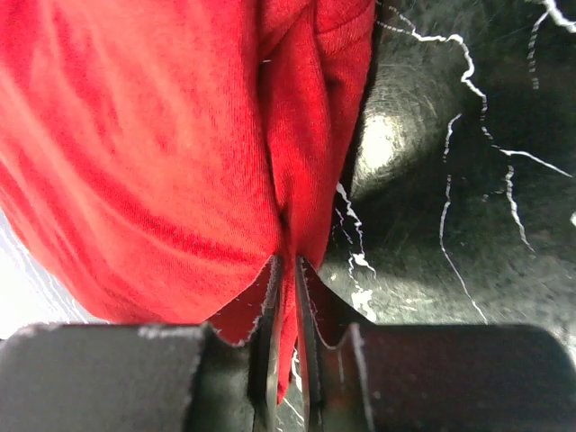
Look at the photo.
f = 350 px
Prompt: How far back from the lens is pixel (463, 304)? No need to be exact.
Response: I'd estimate 12 centimetres.

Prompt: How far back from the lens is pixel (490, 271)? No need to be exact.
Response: I'd estimate 11 centimetres.

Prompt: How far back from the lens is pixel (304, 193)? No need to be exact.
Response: I'd estimate 12 centimetres.

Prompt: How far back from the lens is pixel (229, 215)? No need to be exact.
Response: I'd estimate 13 centimetres.

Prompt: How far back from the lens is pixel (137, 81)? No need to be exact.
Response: I'd estimate 12 centimetres.

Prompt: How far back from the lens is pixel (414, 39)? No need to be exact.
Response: I'd estimate 10 centimetres.

